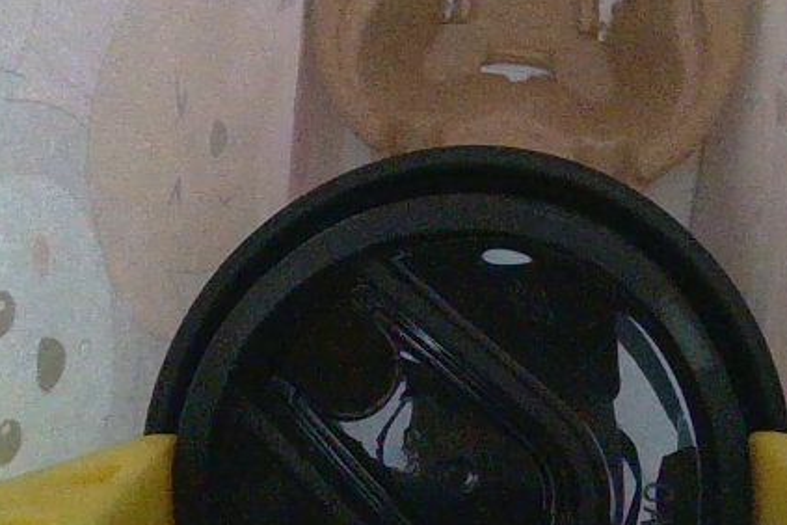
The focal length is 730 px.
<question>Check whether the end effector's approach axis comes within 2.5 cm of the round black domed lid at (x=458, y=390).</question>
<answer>Yes.</answer>
